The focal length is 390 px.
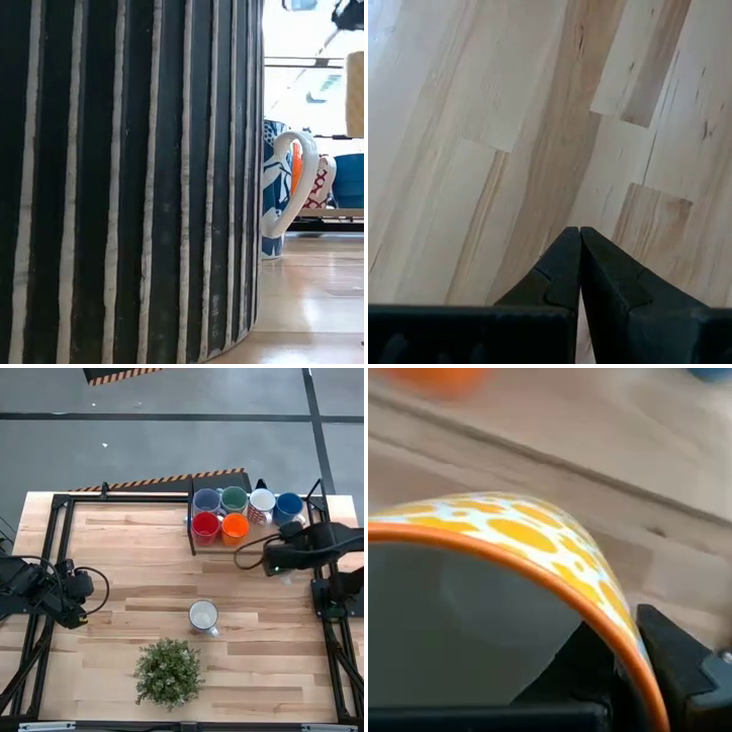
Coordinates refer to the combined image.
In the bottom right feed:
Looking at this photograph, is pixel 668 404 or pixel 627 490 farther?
pixel 627 490

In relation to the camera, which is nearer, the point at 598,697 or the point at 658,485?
the point at 598,697

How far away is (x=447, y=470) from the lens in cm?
31.4

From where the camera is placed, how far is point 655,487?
0.902 ft

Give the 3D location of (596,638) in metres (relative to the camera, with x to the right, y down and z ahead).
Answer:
(0.010, 0.019, 0.081)

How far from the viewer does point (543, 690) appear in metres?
0.06

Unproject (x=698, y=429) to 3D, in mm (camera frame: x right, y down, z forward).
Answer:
(108, -88, 278)

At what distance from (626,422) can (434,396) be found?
131 mm

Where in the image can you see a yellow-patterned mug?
(433,629)

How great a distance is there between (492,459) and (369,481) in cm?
9.3

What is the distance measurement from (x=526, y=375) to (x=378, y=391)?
0.324ft

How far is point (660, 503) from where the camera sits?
320 millimetres

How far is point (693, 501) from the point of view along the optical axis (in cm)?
27.5

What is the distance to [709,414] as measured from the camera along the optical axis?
0.916ft

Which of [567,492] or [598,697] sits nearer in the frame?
[598,697]

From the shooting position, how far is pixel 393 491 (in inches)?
12.24

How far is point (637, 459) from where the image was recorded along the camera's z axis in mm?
275

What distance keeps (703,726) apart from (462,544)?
0.05 meters
